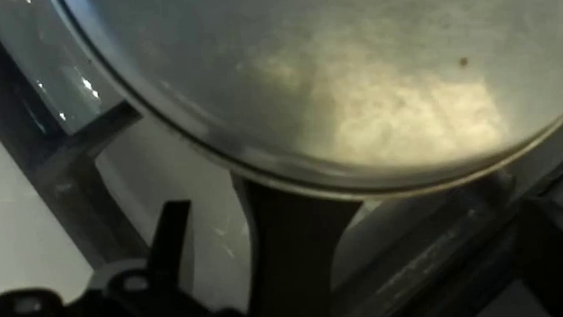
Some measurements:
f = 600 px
Is the surface at (51, 167) further back in the scene than the surface at (491, 151)?
=> yes
Which one is less deep in the scene, the surface at (231, 272) or the surface at (437, 168)?
=> the surface at (437, 168)
Please give distance of the surface at (491, 151) from the dark handle at (293, 254).
=> 5.1 cm
